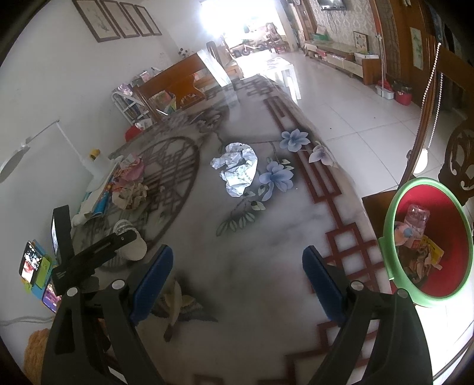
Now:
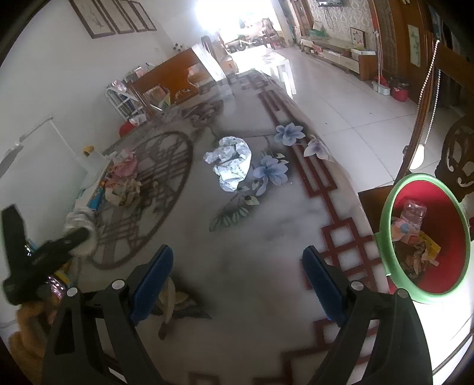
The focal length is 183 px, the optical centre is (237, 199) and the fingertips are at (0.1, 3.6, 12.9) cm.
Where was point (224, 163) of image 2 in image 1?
[230, 169]
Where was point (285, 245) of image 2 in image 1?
[289, 250]
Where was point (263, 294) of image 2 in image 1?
[268, 298]
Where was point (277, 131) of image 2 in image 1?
[282, 137]
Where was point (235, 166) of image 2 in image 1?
[241, 172]
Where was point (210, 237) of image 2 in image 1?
[216, 242]
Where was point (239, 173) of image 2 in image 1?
[246, 179]
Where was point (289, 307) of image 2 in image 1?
[293, 310]
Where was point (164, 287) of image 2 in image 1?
[169, 290]
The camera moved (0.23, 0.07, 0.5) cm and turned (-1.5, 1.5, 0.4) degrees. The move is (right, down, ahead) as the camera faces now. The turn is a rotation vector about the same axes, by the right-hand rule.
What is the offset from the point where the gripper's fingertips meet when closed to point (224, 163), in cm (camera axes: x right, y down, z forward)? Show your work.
In image 1: (230, 169)
Lens distortion: small
Without the rotation = (230, 169) rotated by (1.5, -1.5, -0.4) degrees = (225, 164)
Shift in x = 225 - 224 = 1 px, too small to triangulate
Estimated depth ≈ 25.2 cm
Right of the camera = (x - centre x) × depth / focal length = (224 - 237) × 25.2 / 183 = -1.8 cm
Down from the camera = (y - centre y) × depth / focal length = (163 - 199) × 25.2 / 183 = -5.0 cm
From the fingertips = (right, down, depth) - fingertips = (-1.8, -5.0, 25.2) - (0.1, 3.6, 12.9) = (-1.9, -8.6, 12.3) cm
Between the fingers? no
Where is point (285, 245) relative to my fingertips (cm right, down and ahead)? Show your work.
In image 1: (289, 250)
Lens distortion: small
Without the rotation = (289, 250) rotated by (1.5, -1.5, -0.4) degrees = (284, 244)
Shift in x = 284 - 285 = -1 px, too small to triangulate
Estimated depth ≈ 19.9 cm
Right of the camera ≈ 5.5 cm
Down from the camera ≈ 5.3 cm
From the fingertips = (right, down, depth) - fingertips = (5.5, 5.3, 19.9) - (0.1, 3.6, 12.9) = (5.4, 1.7, 7.0) cm
Between the fingers? no
